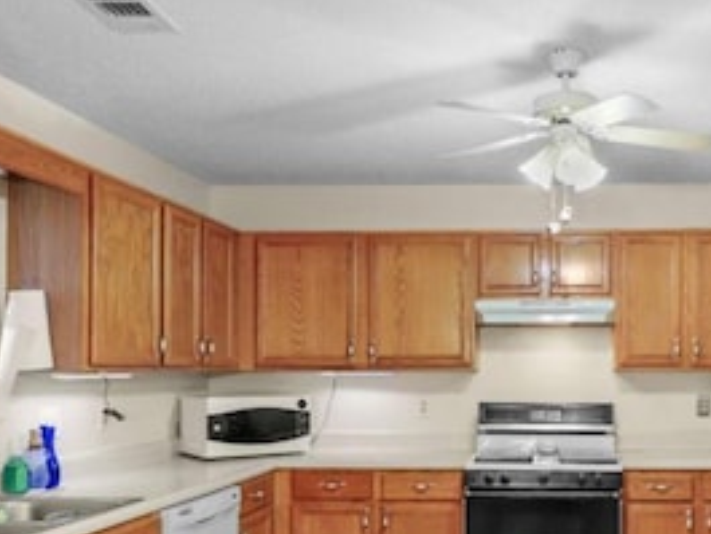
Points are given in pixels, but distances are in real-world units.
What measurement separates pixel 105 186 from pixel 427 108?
52.9 inches

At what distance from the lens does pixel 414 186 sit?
4.72 metres

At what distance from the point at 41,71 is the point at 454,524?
2726mm

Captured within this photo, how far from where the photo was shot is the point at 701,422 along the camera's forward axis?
13.7ft

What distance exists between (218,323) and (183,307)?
43 cm

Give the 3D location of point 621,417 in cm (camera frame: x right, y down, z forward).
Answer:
(160, 90, 430)

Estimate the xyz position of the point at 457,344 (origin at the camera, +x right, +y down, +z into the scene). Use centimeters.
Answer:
(60, 45, 432)

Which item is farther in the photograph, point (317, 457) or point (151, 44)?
point (317, 457)

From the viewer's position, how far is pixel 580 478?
3.65 metres

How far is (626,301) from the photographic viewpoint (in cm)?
413

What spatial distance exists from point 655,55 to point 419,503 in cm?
251

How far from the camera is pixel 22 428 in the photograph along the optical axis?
3372mm

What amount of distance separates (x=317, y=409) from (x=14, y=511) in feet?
6.77

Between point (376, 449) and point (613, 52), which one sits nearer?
point (613, 52)

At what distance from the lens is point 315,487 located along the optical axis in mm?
4112

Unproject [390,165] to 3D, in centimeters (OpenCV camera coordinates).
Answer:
(22, -54, 428)

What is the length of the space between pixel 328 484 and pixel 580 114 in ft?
8.19

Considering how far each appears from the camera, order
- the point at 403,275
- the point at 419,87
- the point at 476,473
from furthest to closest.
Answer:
the point at 403,275
the point at 476,473
the point at 419,87

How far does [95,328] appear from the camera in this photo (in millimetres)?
3265

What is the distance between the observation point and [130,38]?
2.94 metres

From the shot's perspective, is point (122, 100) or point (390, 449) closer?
point (122, 100)

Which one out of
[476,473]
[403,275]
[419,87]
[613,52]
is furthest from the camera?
[403,275]

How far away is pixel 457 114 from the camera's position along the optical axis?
11.2ft
